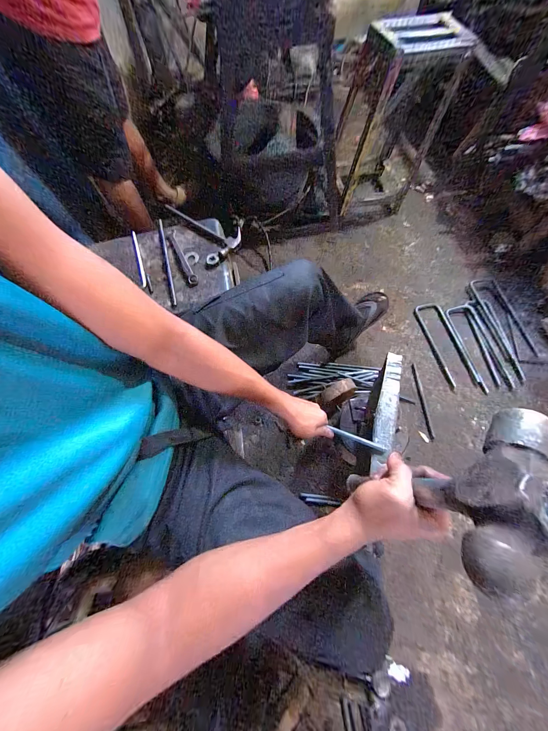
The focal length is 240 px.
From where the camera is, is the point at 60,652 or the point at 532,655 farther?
the point at 532,655

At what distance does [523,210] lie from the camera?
3.353 ft

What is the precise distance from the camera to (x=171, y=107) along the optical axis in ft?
4.38

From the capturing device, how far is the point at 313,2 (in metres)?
0.64

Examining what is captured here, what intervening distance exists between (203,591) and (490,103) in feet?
6.43

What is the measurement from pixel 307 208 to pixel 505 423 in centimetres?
131.8

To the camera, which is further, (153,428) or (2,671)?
(153,428)

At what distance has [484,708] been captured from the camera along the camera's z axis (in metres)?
0.64

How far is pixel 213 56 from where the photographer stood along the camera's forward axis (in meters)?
1.05

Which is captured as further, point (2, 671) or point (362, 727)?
point (362, 727)

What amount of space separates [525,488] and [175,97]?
6.642 ft

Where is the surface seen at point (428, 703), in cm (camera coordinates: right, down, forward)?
(40.1, 87.8, 63.6)

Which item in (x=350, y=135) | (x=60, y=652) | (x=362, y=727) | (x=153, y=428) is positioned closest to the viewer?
(x=60, y=652)

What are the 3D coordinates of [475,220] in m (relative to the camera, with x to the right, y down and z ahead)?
(0.949, -0.683, 1.152)

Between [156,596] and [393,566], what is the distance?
829mm

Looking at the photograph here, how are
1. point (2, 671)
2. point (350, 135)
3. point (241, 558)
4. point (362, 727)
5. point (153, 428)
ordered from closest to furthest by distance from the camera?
point (2, 671)
point (241, 558)
point (153, 428)
point (362, 727)
point (350, 135)

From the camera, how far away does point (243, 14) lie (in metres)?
0.74

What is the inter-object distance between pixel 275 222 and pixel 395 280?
648 mm

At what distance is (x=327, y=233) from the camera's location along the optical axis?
122.0cm

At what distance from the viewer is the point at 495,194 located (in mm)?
1079

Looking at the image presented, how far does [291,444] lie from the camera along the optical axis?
89.6cm

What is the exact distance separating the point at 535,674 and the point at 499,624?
15.0 cm

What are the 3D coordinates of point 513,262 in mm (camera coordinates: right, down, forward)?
(1025, -438, 1046)
